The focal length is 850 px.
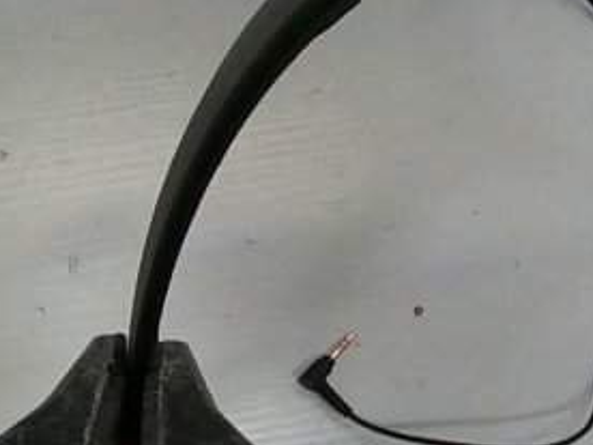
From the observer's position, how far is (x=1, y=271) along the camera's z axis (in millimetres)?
279

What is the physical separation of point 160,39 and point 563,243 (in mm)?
186

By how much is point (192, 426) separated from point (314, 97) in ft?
0.79

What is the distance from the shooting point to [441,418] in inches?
13.34

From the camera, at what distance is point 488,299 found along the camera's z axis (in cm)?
35.1

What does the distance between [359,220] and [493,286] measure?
64mm

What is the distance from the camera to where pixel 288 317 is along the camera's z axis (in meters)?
0.32

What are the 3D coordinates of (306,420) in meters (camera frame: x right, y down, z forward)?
(0.003, 0.074, 0.317)

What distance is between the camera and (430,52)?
35.1cm

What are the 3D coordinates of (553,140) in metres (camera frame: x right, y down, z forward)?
(0.105, -0.033, 0.370)

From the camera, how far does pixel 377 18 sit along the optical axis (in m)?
0.34

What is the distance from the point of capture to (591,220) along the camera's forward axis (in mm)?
374

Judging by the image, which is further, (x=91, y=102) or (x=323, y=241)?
(x=323, y=241)

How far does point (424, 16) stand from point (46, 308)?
7.43 inches

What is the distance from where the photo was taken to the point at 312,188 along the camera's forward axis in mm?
326

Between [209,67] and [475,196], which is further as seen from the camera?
[475,196]

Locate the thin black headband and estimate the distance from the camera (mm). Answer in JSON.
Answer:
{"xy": [233, 106], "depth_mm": 111}
